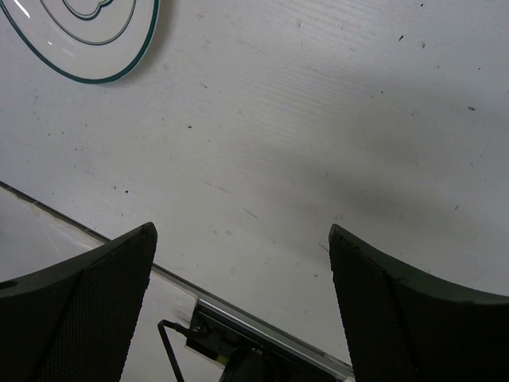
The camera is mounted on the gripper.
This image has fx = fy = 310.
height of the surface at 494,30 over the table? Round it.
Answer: 0 cm
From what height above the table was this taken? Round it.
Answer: 24 cm
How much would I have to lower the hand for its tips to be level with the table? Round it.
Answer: 13 cm
